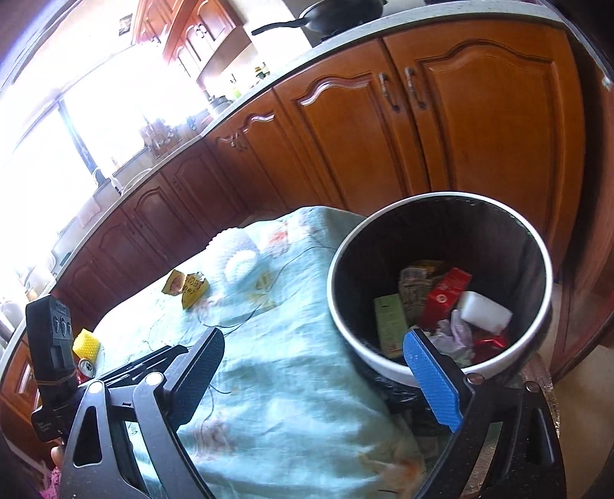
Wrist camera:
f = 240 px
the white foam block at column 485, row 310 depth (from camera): 6.7 inches
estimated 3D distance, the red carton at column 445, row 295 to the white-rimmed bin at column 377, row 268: 3.4 inches
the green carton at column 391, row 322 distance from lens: 9.6 inches
